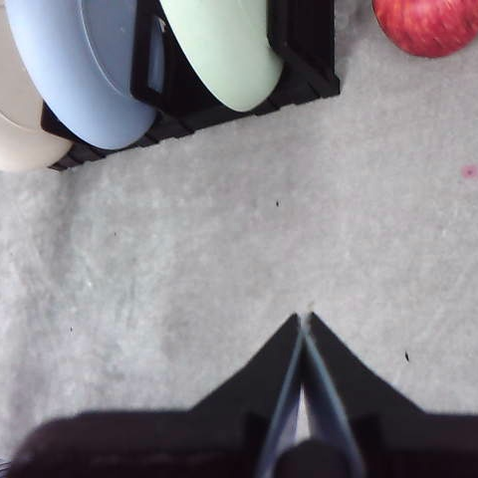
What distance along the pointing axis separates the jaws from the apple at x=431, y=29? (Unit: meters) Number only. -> 0.20
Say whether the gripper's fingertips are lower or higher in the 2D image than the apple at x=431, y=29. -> lower
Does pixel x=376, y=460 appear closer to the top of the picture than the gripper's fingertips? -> no
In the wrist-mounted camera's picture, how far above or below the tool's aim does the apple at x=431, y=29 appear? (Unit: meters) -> 0.09 up
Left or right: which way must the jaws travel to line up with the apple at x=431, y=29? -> right
